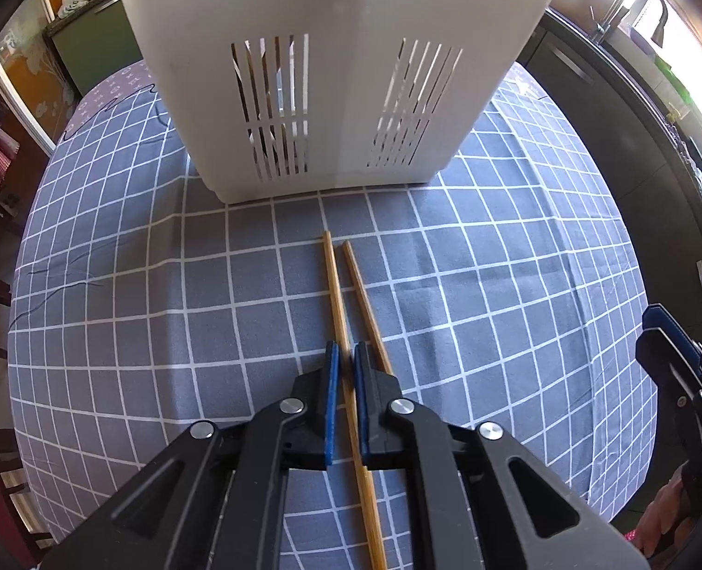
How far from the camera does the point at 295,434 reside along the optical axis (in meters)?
0.072

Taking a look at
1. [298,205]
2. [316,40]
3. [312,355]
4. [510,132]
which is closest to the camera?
[316,40]

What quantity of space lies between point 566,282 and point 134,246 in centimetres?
28.2

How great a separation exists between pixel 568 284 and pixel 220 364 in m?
0.223

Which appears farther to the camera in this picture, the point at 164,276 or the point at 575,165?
the point at 575,165

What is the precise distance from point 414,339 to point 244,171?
0.115 metres

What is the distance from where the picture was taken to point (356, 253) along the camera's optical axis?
145 mm

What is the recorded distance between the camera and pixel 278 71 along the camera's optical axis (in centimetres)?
7.3

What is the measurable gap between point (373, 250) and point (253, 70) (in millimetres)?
103

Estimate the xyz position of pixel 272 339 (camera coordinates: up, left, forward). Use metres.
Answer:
(-0.026, 0.036, 0.129)

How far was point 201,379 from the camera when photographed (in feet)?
0.388

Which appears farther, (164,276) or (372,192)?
(372,192)

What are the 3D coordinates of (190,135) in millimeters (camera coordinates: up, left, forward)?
(59, 63, 88)

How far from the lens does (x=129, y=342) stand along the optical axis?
0.383ft

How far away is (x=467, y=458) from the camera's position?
0.065 metres

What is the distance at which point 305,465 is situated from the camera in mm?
67

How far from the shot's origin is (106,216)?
0.133 metres

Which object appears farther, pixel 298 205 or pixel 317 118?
pixel 298 205

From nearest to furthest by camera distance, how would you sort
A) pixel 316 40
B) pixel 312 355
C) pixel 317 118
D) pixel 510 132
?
1. pixel 316 40
2. pixel 317 118
3. pixel 312 355
4. pixel 510 132

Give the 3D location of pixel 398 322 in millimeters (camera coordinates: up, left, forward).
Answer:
(-19, -23, 139)

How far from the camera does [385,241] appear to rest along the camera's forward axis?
0.491 feet

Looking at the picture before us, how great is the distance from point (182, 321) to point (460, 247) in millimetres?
155

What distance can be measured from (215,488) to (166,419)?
81mm
